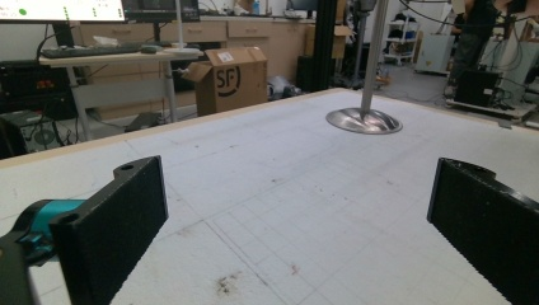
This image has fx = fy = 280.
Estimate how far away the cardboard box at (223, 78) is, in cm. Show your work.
True size ~ 52.6 cm
Endpoints: (194, 85), (265, 70)
Size in pixels = sqrt((265 - 194)**2 + (85 - 70)**2) = 73 px
Depth = focal length * true size / size in pixels = 280 * 52.6 / 73 = 201.8 cm
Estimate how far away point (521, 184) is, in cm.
36.3
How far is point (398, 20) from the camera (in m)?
4.017
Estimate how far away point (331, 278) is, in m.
0.217
